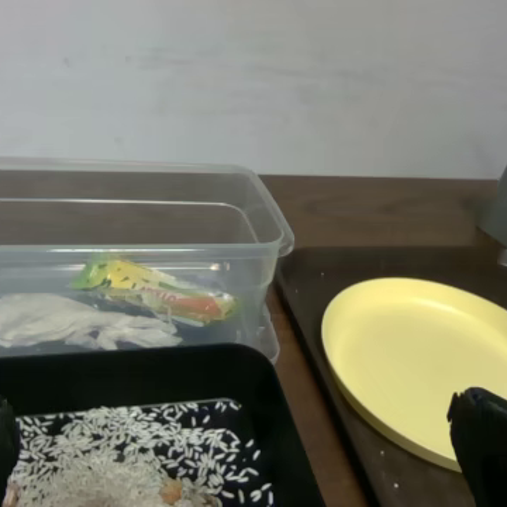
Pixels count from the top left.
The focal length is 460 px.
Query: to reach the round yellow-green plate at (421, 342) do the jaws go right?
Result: yes
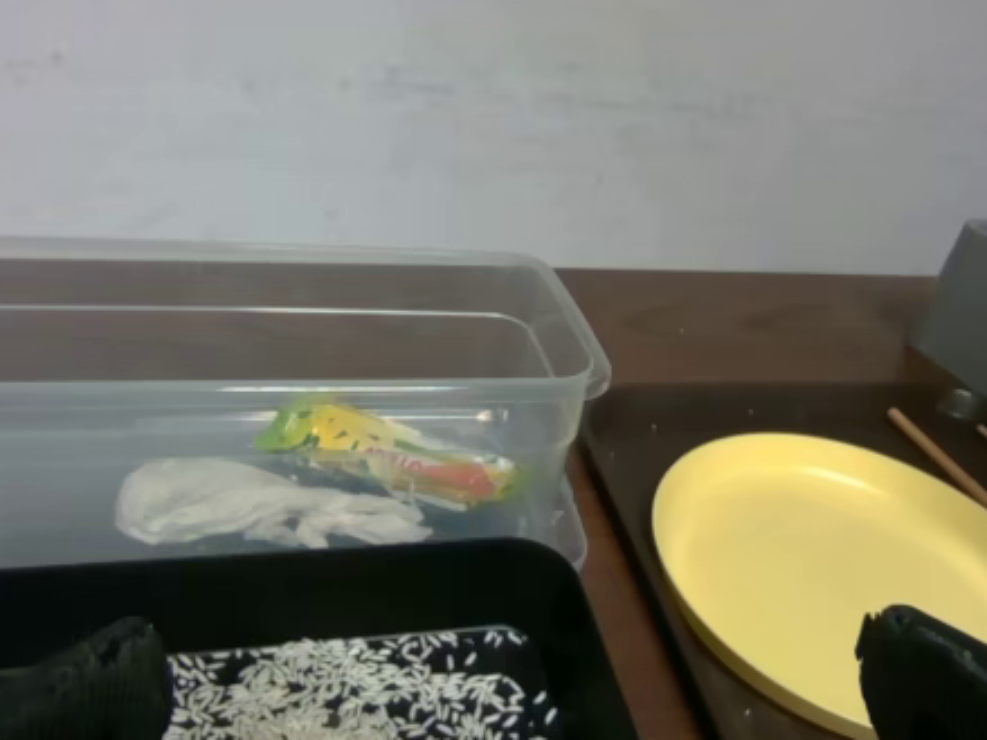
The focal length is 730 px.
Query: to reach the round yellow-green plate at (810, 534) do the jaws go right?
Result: yes
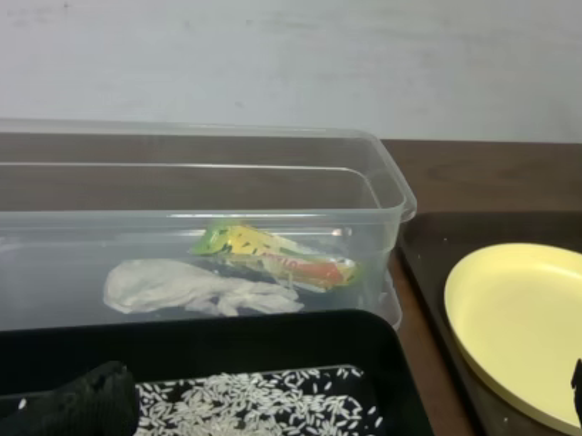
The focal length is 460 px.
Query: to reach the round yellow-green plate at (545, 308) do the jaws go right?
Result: yes
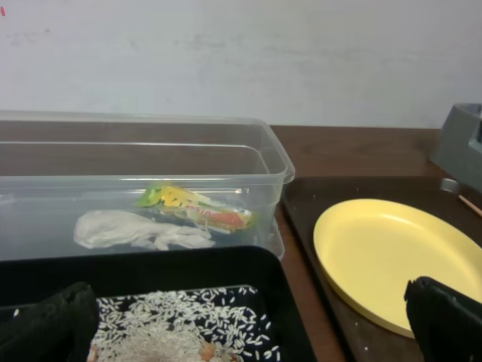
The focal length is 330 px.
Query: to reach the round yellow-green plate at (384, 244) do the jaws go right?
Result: yes
